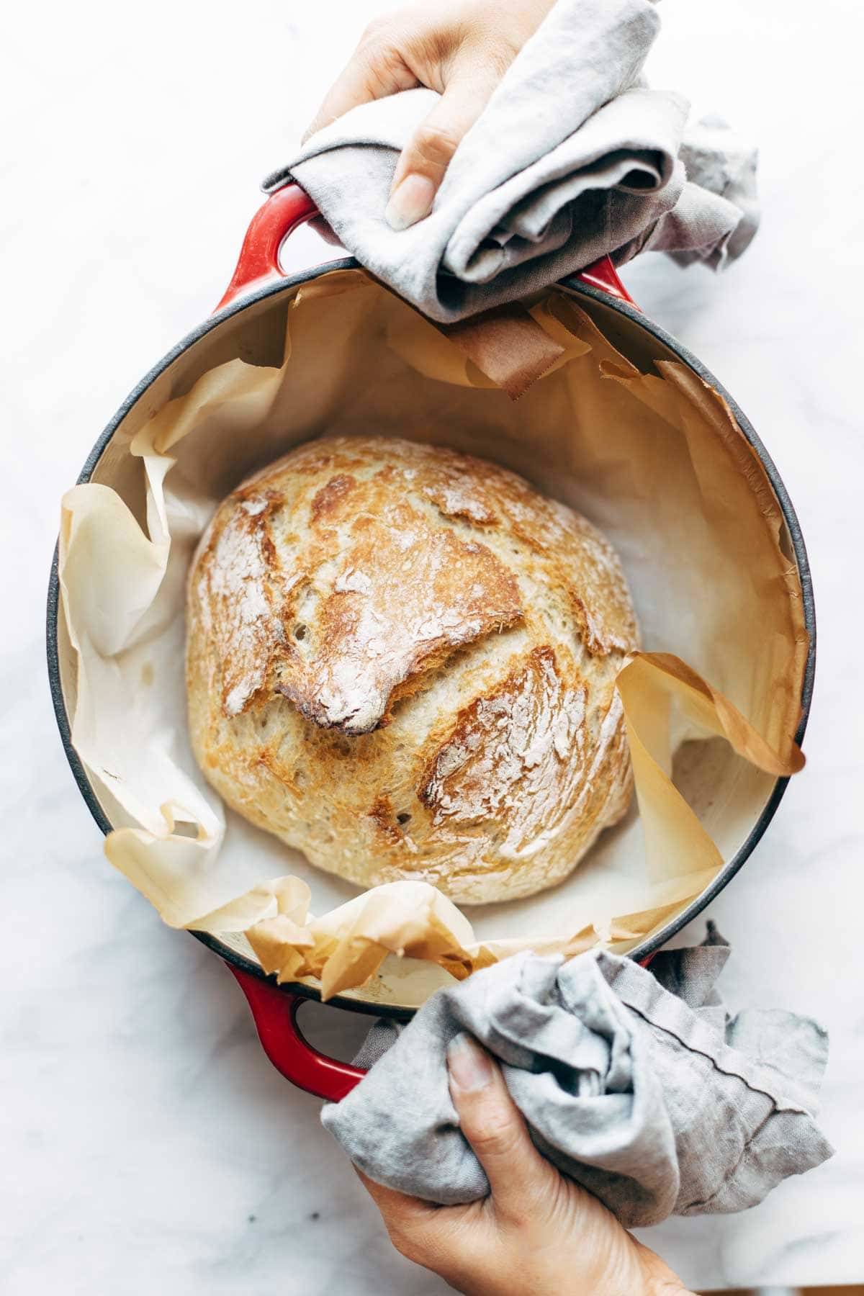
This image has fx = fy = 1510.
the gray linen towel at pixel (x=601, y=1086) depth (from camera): 20 inches
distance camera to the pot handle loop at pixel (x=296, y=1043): 21 inches
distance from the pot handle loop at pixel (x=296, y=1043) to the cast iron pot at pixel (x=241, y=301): 10 inches
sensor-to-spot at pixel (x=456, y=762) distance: 22 inches
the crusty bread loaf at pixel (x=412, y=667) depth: 21 inches
